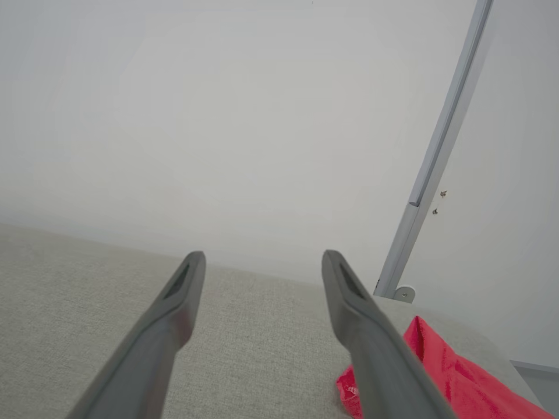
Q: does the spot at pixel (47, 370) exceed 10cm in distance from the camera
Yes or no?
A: Yes.
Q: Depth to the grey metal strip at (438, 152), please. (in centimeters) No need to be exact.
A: 53cm.
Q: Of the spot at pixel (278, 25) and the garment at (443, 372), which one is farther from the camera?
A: The spot at pixel (278, 25).
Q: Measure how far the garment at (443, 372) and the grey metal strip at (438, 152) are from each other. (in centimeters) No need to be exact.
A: 39cm.
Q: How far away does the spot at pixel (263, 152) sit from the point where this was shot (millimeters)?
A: 511mm.
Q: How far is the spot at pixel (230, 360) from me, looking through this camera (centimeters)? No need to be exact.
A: 27cm.
